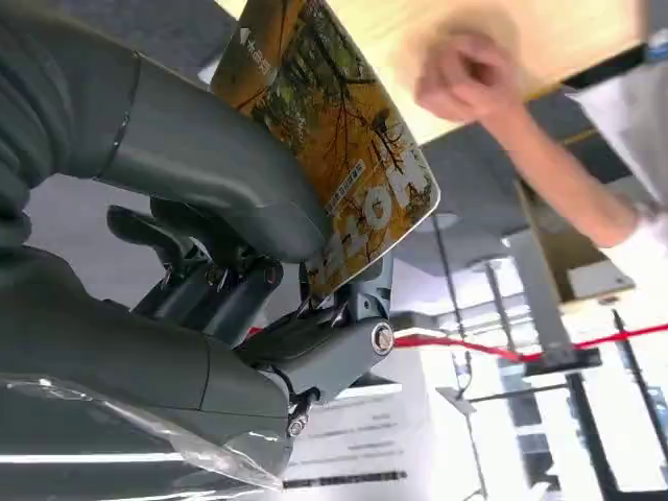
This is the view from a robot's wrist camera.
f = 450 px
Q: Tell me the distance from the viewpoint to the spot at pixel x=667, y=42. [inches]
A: 19.8 inches.
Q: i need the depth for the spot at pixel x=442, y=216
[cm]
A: 280.0 centimetres.
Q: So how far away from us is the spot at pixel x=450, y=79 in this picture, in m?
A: 0.458 metres.
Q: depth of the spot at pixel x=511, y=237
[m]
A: 3.339 metres.
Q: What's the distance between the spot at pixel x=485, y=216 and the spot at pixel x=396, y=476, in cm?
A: 301.9 centimetres.
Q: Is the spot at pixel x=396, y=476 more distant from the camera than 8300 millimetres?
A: No.
